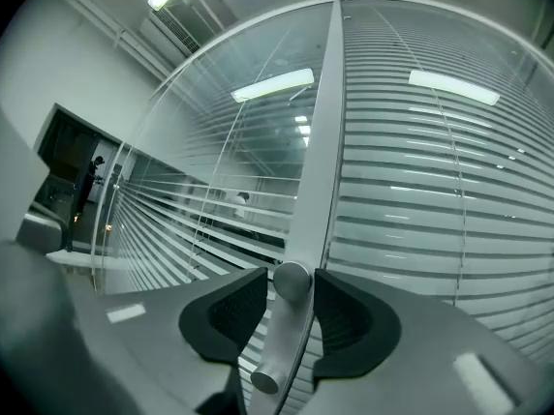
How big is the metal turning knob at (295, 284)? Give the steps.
Physical size ≈ 2.5 cm
Endpoints: (277, 266), (306, 295)
Size in pixels = √((306 - 277)² + (295 - 266)²) = 41 px
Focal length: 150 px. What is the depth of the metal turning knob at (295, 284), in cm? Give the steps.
Depth = focal length · physical size / size in pixels = 150 · 2.5 / 41 = 9.1 cm
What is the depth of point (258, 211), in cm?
20.1
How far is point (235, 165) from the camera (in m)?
0.251
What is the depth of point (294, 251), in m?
0.113
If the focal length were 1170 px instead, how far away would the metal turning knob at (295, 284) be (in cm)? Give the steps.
Depth = focal length · physical size / size in pixels = 1170 · 2.5 / 41 = 71.3 cm
